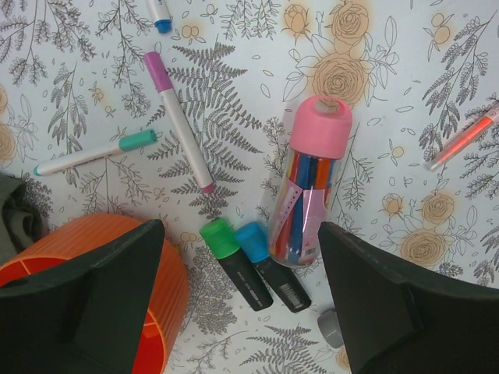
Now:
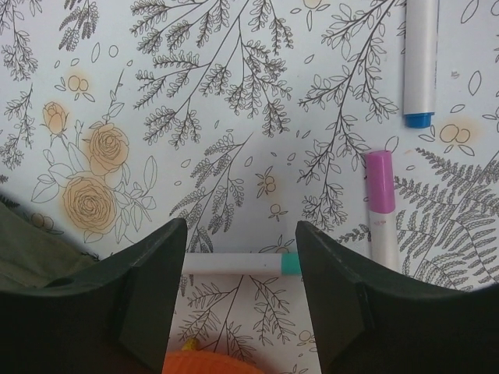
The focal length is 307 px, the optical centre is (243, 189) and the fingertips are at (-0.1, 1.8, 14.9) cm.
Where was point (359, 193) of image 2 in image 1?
[152, 85]
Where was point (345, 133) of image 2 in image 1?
[129, 47]
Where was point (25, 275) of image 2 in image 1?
out of view
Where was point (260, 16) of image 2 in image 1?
out of view
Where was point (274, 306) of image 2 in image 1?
[132, 177]
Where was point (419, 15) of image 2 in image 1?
out of view
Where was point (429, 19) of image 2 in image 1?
out of view
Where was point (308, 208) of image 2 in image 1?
[126, 103]
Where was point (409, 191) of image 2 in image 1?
[179, 75]
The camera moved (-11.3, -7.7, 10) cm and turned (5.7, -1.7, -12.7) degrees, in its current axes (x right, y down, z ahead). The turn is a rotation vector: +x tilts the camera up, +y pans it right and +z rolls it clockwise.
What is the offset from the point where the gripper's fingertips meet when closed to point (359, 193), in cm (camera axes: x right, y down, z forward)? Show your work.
Same point in image 1: (152, 85)
Lens distortion: small
Without the rotation = (152, 85) rotated by (-5.7, 1.7, 12.7) degrees = (185, 103)
Shift in x = 185 - 359 = -174 px
Pixels from centre = 185 - 243 = -58 px
Depth = (focal length × move right - pixels from centre × move ahead) / shift = (307 × (-11.3) - (-58) × 10) / (-174) = (-3469.1 - (-580)) / (-174) = -2889.1 / (-174) = 16.6 cm
Right of the camera = (x - centre x) × depth / focal length = (359 - 243) × 16.6 / 307 = 6.3 cm
Down from the camera = (y - centre y) × depth / focal length = (193 - 189) × 16.6 / 307 = 0.2 cm
Offset = (right, down, depth) - fingertips = (6.3, 0.2, 16.6) - (-0.1, 1.8, 14.9) = (6.4, -1.6, 1.7) cm
Would the fingertips close on that exact spot? no
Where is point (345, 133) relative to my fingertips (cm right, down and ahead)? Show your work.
Same point in image 1: (129, 47)
Lens distortion: small
Without the rotation = (129, 47) rotated by (-5.7, 1.7, 12.7) degrees = (173, 64)
Shift in x = 173 - 345 = -172 px
Pixels from centre = 173 - 243 = -70 px
Depth = (focal length × move right - pixels from centre × move ahead) / shift = (307 × (-11.3) - (-70) × 10) / (-172) = (-3469.1 - (-700)) / (-172) = -2769.1 / (-172) = 16.1 cm
Right of the camera = (x - centre x) × depth / focal length = (345 - 243) × 16.1 / 307 = 5.3 cm
Down from the camera = (y - centre y) × depth / focal length = (133 - 189) × 16.1 / 307 = -2.9 cm
Offset = (right, down, depth) - fingertips = (5.3, -2.9, 16.1) - (-0.1, 1.8, 14.9) = (5.4, -4.7, 1.2) cm
Would the fingertips close on that exact spot? no
